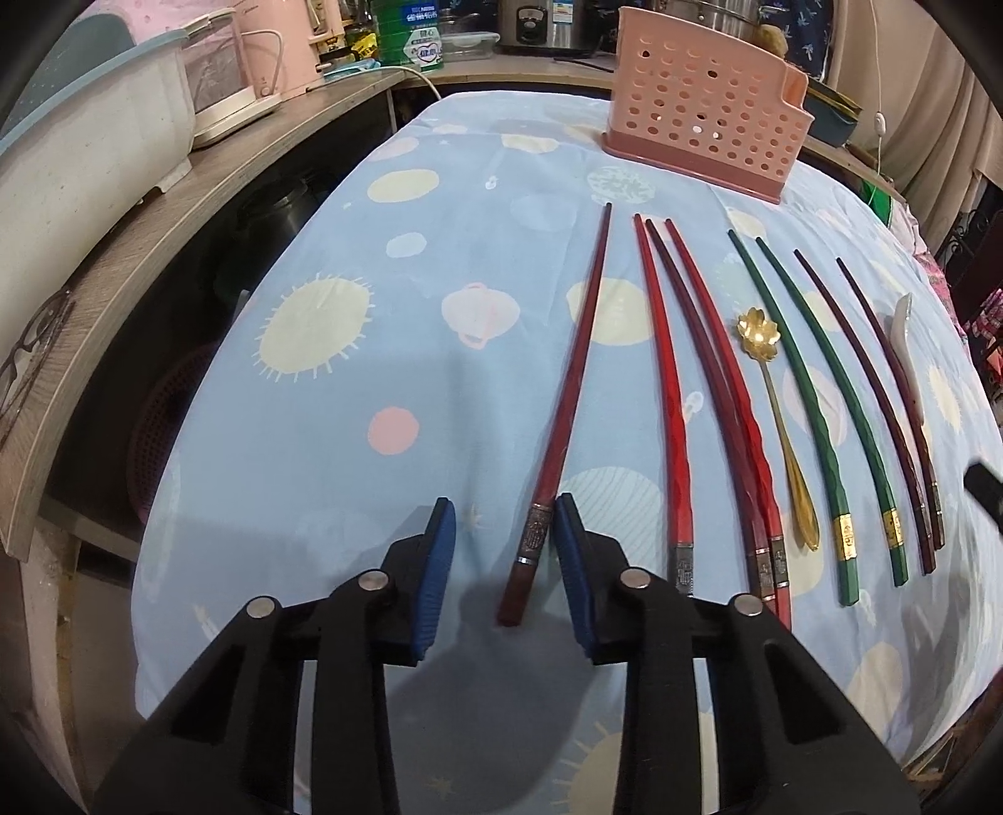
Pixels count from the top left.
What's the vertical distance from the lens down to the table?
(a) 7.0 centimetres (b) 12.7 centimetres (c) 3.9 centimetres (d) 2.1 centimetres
b
